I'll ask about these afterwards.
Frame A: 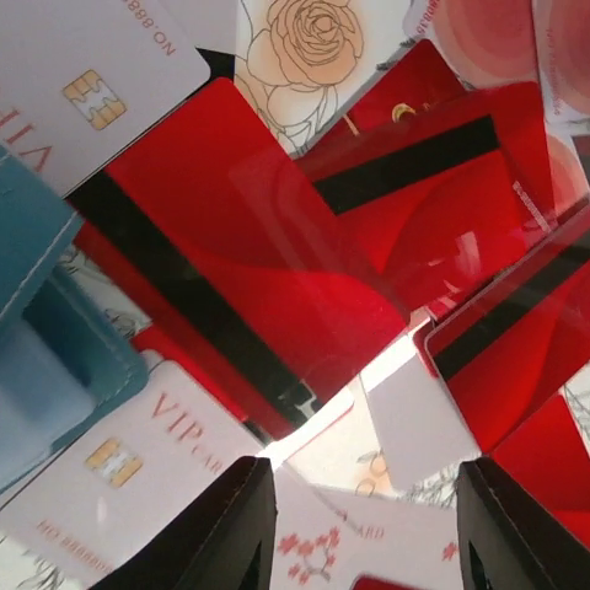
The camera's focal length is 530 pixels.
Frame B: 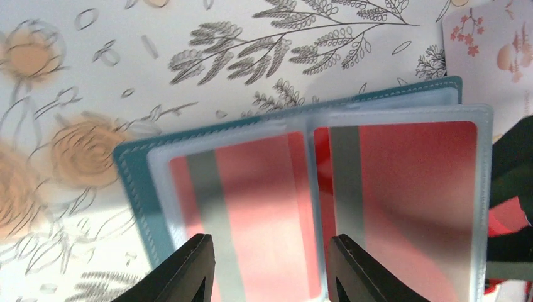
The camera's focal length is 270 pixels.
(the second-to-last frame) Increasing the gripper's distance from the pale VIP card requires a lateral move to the right.
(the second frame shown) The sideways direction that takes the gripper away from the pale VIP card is left.
